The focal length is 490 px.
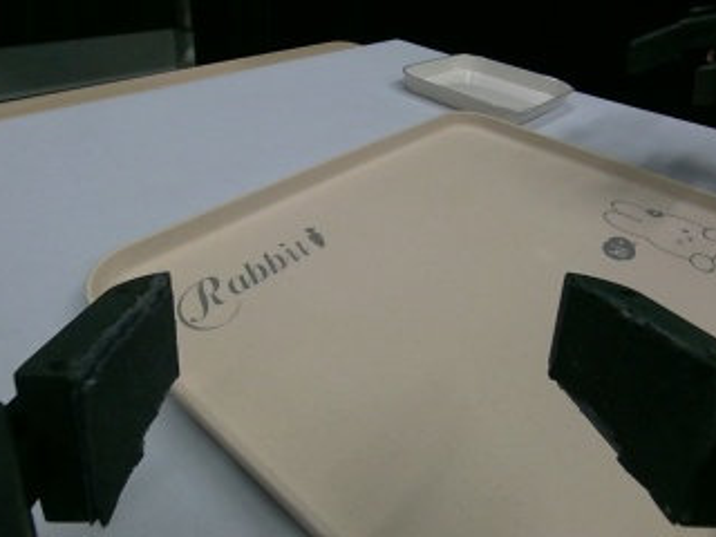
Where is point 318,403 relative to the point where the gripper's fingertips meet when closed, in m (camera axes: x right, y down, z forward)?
(-0.018, 0.048, 0.086)

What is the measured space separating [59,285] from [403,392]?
0.581ft

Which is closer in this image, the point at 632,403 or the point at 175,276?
the point at 632,403

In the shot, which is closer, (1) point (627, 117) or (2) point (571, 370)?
(2) point (571, 370)

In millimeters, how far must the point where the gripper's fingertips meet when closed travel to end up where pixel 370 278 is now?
153

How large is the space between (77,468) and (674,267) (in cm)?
34.3

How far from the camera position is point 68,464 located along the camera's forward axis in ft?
0.204

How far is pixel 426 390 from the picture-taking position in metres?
0.213

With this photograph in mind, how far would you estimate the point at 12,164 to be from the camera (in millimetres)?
314

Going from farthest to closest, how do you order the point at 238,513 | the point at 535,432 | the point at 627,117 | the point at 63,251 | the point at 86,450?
the point at 627,117, the point at 63,251, the point at 535,432, the point at 238,513, the point at 86,450

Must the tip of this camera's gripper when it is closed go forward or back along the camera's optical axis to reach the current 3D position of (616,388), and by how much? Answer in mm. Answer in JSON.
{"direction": "back", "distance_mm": 28}

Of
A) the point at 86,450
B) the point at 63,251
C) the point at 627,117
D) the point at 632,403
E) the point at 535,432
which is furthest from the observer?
the point at 627,117

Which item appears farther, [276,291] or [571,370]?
[276,291]

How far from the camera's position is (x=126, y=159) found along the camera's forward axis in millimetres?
339

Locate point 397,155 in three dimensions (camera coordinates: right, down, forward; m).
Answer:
(0.030, -0.090, 0.389)

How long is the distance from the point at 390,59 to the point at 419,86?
0.389 ft

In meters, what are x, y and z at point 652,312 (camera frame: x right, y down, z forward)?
(0.049, 0.007, 0.085)

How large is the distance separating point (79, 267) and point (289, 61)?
16.15 inches

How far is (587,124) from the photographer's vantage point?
51.2 cm

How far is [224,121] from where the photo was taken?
410 millimetres

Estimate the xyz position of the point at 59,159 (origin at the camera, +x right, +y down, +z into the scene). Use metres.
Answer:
(-0.211, -0.077, 0.327)

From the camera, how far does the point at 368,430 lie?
0.193 metres

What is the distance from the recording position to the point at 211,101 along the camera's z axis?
44.0 centimetres

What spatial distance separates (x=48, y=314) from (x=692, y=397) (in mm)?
242

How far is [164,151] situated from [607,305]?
342 millimetres

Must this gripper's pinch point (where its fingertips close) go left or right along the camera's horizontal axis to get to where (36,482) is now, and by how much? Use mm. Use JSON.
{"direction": "left", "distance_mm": 45}

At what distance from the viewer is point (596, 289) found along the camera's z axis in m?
0.092
